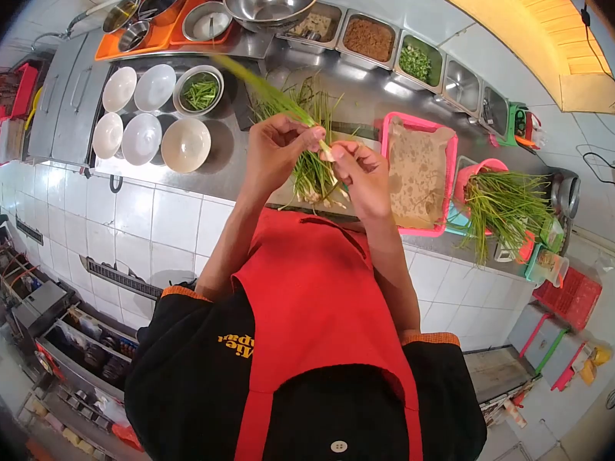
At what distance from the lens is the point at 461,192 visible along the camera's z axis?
61.3 centimetres

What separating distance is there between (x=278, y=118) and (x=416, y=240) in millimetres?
630

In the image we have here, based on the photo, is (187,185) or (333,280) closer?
(333,280)

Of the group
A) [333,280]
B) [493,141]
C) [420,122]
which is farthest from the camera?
[493,141]

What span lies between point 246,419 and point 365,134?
2.246 ft

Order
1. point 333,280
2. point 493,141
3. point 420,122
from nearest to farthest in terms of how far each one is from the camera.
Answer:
point 333,280 → point 420,122 → point 493,141

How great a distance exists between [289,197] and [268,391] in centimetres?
51.0

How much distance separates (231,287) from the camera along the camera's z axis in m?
0.37

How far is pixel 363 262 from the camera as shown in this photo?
0.41 metres

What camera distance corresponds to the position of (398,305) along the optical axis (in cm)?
38.3

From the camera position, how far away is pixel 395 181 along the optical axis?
667 millimetres

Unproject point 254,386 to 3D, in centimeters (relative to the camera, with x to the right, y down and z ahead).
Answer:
(-4.9, 14.2, 17.8)

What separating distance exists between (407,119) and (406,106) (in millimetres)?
110

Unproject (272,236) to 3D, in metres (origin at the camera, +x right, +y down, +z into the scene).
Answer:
(-0.060, 0.010, 0.403)

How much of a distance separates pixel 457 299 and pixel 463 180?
6.092 feet

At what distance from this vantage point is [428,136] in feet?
2.08

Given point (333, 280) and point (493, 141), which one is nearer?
point (333, 280)

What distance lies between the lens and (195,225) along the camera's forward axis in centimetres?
155.3

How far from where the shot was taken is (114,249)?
1.55 meters

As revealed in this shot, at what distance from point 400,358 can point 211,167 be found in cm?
65.3

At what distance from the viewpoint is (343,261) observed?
1.255 ft

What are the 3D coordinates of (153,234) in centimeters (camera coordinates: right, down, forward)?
(-118.7, 2.8, 154.2)
